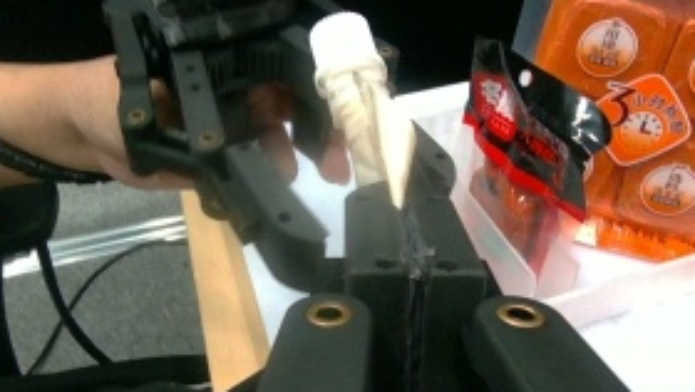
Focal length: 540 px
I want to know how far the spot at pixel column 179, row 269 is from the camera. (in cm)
About 129.6 centimeters.
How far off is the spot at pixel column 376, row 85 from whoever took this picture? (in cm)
Maybe 11.2 centimeters.
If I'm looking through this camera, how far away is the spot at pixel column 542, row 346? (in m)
I'd estimate 0.066 meters.
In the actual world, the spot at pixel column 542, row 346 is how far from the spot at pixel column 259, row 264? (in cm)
It's about 34.4 centimeters.
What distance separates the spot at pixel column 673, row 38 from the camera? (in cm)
Roughly 33.8 centimeters from the viewpoint.
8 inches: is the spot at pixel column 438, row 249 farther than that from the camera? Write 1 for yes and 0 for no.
0
